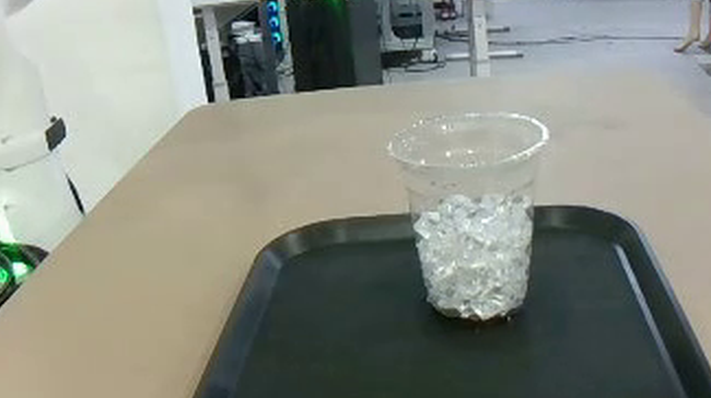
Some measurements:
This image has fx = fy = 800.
Check the length of the cup near (484, 167). Report lengths in inches. -> 4.5 inches.
Is the width of the cup near (484, 167) above 7 inches? (yes/no) -> No.
Work out how far the cup near (484, 167) is from the camera's viewpoint. Report lengths in inches. -> 15.7 inches.
